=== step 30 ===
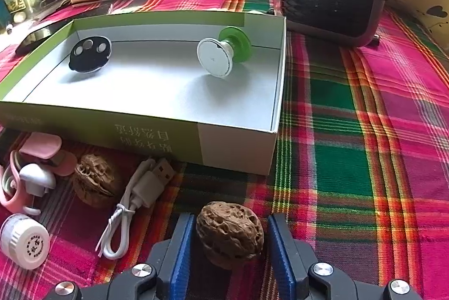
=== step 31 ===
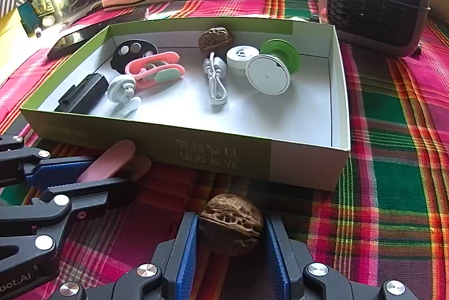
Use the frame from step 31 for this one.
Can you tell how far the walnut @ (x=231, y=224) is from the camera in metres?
I'd estimate 0.109m.
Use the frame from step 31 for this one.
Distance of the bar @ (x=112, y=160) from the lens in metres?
0.138m or so.
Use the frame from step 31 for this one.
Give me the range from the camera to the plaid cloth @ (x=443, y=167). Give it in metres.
Maybe 0.140m.
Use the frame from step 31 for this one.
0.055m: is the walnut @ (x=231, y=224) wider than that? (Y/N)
N
